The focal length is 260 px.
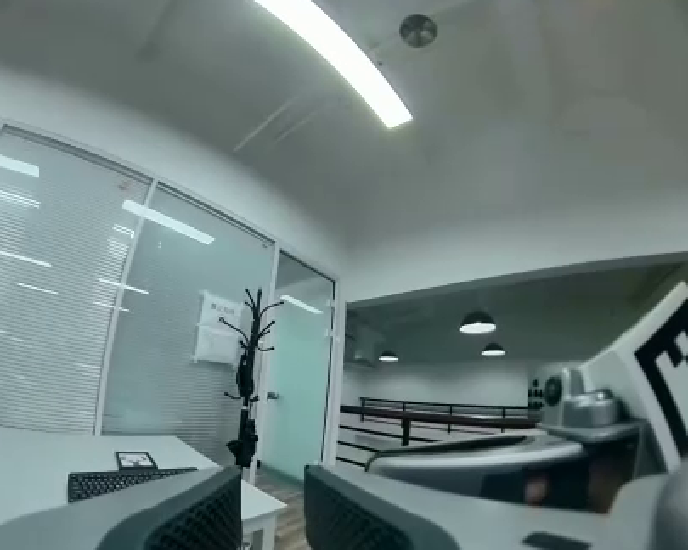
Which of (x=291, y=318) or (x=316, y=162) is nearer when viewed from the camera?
(x=291, y=318)

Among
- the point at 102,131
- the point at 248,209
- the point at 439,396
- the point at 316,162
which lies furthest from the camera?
the point at 439,396

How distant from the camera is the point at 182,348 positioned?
1309mm

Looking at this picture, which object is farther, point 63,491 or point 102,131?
point 102,131

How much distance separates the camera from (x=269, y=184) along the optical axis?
2388mm

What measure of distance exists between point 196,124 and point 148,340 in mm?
1827

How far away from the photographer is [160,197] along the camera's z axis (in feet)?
4.789

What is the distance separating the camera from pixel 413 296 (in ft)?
8.467

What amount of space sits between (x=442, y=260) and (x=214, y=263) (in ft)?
6.482

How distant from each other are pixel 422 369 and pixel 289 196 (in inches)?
204.19

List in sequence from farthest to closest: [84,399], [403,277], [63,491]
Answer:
[403,277], [84,399], [63,491]

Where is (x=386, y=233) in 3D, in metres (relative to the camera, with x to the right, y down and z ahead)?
(0.480, -0.471, 3.019)

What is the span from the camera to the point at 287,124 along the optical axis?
2431 millimetres

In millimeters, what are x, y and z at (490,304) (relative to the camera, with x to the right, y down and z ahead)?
(2875, 474, 4950)

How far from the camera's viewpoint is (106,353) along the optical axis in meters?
0.916

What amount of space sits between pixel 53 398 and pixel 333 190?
133.83 inches

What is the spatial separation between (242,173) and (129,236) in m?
1.177

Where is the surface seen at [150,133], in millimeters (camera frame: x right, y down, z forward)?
(-1316, -1141, 1491)

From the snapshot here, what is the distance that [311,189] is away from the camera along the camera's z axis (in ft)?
9.675

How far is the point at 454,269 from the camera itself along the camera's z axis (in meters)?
2.346

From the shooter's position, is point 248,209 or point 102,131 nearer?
point 102,131

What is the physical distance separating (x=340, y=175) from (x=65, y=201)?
9.224 feet

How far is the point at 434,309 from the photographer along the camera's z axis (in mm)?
5327
